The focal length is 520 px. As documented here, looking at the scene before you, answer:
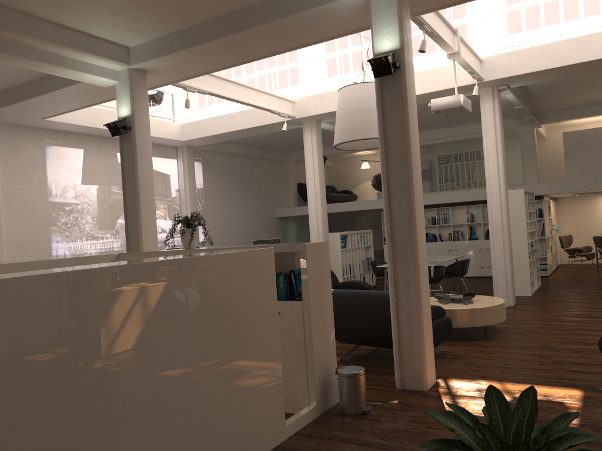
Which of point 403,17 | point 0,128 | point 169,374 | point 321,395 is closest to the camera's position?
point 169,374

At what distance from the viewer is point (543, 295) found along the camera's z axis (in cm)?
1302

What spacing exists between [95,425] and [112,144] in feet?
41.1

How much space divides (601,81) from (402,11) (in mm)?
9509

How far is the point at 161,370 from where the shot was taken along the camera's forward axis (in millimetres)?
3845

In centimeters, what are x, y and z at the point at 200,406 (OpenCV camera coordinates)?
(-80, 145, 417)

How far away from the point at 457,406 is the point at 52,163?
40.4ft

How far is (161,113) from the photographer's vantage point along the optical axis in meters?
16.4

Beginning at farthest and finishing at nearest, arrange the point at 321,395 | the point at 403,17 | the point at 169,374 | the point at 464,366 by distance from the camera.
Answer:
the point at 464,366
the point at 403,17
the point at 321,395
the point at 169,374

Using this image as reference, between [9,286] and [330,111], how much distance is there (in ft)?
36.1

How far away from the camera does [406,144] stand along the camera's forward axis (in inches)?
250

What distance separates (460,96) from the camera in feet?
29.5

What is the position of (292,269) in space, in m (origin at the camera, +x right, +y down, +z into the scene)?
(-0.10, 0.54, 6.38)

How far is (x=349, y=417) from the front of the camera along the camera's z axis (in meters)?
5.66

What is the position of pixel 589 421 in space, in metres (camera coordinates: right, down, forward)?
(2.82, 1.92, 5.09)

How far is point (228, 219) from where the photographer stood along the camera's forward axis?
18.9 meters

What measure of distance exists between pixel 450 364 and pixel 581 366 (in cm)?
167

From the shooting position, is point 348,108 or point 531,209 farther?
point 531,209

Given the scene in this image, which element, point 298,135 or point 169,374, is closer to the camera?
point 169,374

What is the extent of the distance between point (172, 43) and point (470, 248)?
1302 cm

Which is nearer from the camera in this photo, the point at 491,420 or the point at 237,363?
the point at 491,420

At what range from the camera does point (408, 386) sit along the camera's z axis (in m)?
6.42

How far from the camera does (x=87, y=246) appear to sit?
45.2 feet
